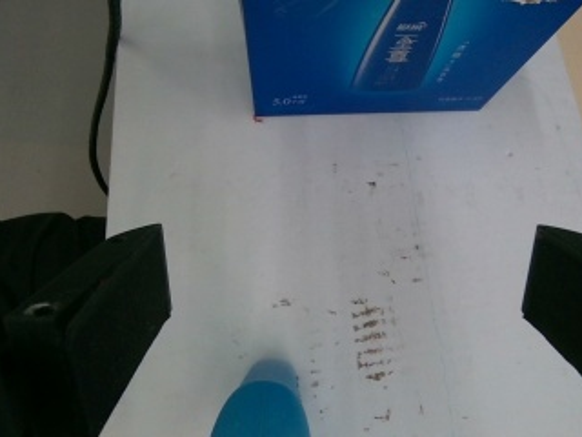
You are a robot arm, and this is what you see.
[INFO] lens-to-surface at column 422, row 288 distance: 14.5 inches
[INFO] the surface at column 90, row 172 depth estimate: 43.4 inches
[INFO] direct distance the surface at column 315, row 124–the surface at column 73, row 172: 36.5 inches
